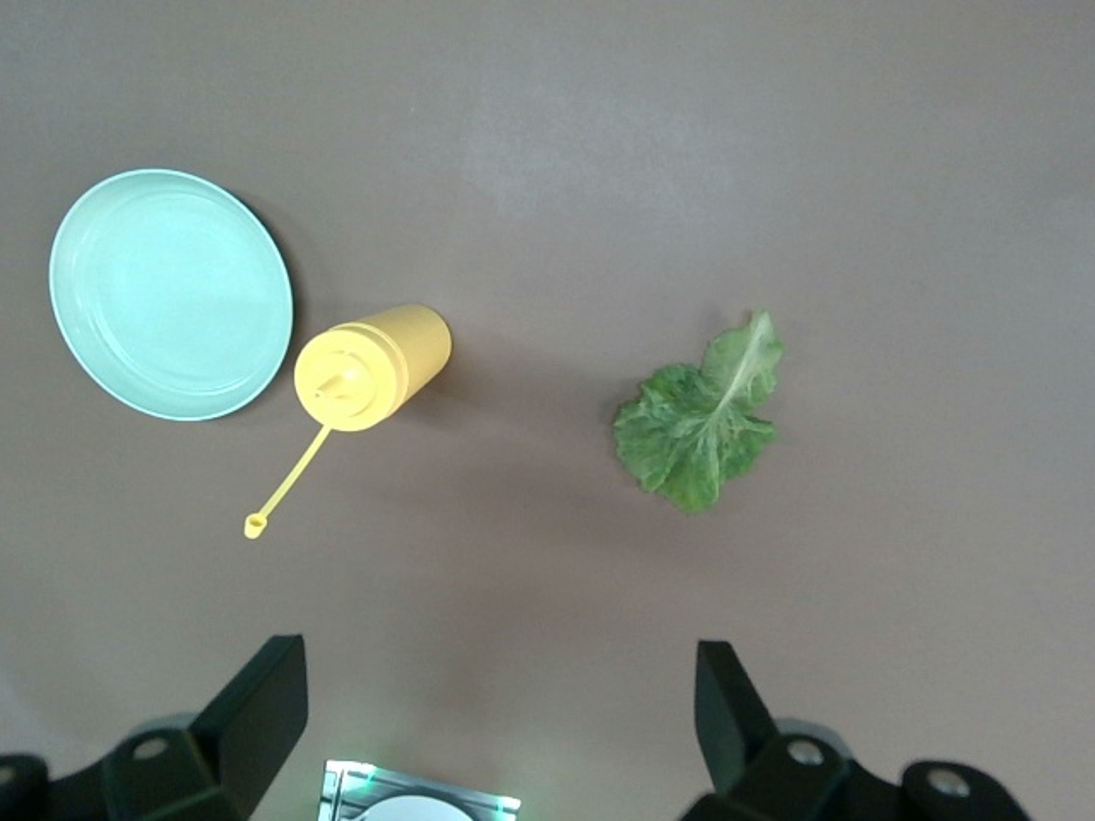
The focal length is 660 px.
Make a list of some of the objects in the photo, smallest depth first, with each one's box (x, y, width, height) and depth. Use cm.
1. yellow squeeze bottle: [245, 304, 207, 235], 38.1 cm
2. green lettuce leaf: [613, 311, 169, 202], 53.6 cm
3. light blue plate: [50, 169, 243, 252], 54.4 cm

